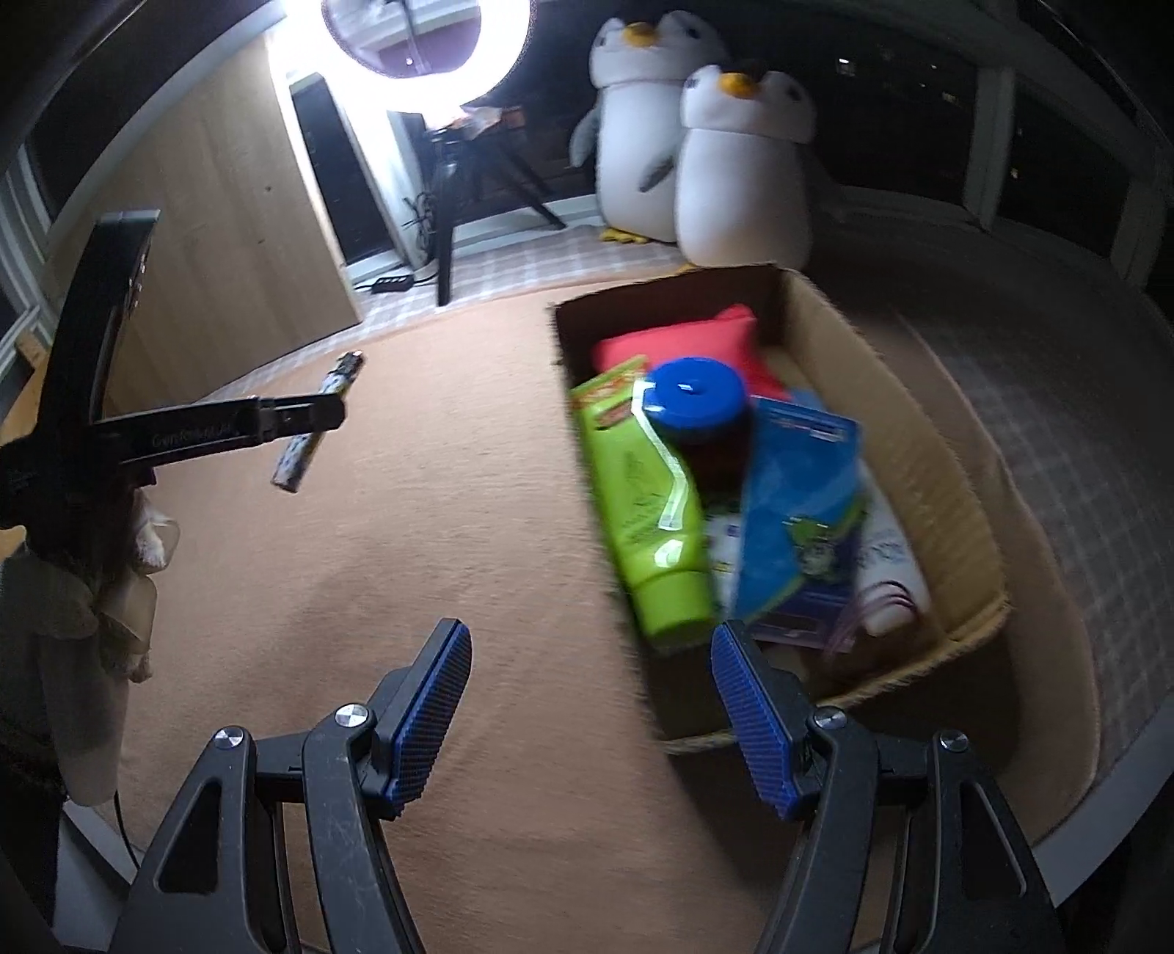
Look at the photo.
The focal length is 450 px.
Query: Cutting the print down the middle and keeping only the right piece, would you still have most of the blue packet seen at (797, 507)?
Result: yes
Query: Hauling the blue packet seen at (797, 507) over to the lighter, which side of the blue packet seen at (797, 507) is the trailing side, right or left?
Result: right
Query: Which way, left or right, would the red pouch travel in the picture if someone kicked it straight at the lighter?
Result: left
